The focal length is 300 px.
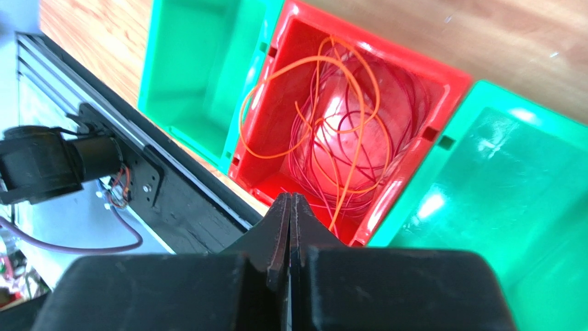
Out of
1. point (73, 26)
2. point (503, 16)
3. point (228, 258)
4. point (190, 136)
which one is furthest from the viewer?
point (73, 26)

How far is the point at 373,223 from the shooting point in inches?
7.62

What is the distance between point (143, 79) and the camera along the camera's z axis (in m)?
0.261

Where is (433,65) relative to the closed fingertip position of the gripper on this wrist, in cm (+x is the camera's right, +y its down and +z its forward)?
(7.7, -7.0, 0.7)

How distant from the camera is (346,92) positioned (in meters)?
0.258

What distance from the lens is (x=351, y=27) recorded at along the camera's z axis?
0.171 metres

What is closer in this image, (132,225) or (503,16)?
(503,16)

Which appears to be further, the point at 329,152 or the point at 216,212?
the point at 216,212

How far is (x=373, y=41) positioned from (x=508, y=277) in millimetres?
212

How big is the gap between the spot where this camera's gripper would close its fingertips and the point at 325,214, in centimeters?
13.7

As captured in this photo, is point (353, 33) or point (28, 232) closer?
point (353, 33)

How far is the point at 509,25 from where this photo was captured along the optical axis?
0.643 ft

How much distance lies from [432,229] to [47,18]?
626mm

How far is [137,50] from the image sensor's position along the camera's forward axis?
0.384 meters

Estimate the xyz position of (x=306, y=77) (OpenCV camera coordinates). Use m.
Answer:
(0.014, -0.072, 0.248)

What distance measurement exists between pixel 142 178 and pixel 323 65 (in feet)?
1.041

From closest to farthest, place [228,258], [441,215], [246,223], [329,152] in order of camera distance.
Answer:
[228,258] < [441,215] < [329,152] < [246,223]

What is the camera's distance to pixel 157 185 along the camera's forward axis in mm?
416

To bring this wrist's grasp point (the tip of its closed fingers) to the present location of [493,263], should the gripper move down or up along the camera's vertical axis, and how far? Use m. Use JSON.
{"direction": "down", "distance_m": 0.062}

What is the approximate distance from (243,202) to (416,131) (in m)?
0.217

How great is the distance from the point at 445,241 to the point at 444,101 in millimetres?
143

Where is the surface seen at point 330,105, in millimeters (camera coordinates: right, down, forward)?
(37, -54, 269)

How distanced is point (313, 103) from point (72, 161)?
32.7cm

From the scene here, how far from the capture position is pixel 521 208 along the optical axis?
21.6 centimetres

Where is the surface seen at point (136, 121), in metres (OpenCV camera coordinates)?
(-0.221, -0.062, 0.424)

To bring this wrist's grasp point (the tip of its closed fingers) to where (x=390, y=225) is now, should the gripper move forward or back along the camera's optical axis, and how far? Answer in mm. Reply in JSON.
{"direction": "forward", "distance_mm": 39}

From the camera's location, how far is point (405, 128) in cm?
24.2
